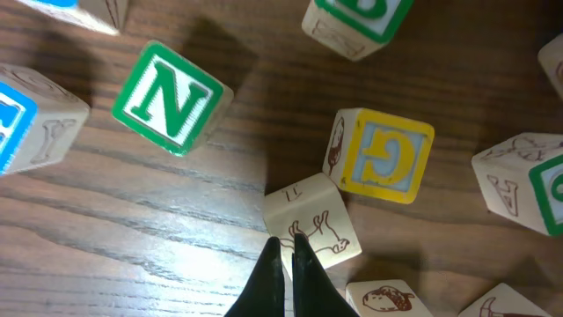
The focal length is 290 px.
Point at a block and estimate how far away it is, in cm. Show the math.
Pixel: (172, 102)
Edges: (148, 138), (195, 65)
Apparent span = √((195 − 148)² + (138 − 65)²) = 87 px
Physical span ≈ 2.9 cm
Depth = focal length × physical span ÷ apparent span = 290 × 2.9 ÷ 87 = 9.7 cm
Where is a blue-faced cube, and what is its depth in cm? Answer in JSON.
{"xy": [44, 114], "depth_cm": 9.8}
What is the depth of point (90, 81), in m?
0.123
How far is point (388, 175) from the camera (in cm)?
10.4
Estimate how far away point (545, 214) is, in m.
0.109
